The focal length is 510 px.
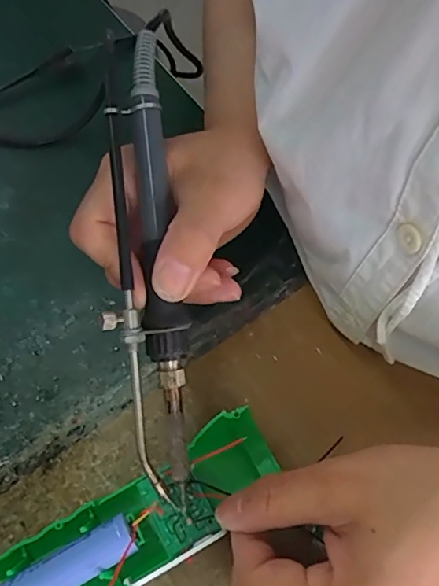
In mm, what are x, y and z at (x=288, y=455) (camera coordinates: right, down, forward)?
(35, 83, 260)

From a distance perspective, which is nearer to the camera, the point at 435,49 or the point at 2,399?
the point at 435,49

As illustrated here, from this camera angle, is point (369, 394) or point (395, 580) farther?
point (369, 394)

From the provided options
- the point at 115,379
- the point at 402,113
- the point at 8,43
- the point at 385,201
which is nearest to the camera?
the point at 402,113

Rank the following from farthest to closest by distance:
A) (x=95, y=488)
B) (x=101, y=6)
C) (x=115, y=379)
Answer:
1. (x=101, y=6)
2. (x=115, y=379)
3. (x=95, y=488)

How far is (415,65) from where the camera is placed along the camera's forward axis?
181 mm

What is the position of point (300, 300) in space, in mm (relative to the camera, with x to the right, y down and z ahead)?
(48, 5, 303)

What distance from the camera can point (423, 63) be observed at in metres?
0.18

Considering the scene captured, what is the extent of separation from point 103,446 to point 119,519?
48mm

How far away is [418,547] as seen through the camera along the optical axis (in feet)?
0.56

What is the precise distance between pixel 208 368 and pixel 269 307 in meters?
0.05

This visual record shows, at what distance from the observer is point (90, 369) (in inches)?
11.48

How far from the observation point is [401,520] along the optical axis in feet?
0.58

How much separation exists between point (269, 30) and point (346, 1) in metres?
0.03

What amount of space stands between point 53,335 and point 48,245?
0.201ft

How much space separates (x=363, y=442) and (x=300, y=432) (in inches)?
1.30

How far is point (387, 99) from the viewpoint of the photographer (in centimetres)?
19.0

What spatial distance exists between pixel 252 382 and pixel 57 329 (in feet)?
0.39

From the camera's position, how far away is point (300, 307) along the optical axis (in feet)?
0.99

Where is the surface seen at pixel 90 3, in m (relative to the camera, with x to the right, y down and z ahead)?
(-0.149, -0.335, 0.587)

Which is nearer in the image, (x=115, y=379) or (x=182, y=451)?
(x=182, y=451)

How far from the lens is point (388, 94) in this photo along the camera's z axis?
19.0 centimetres

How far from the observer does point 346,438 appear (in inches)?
10.41
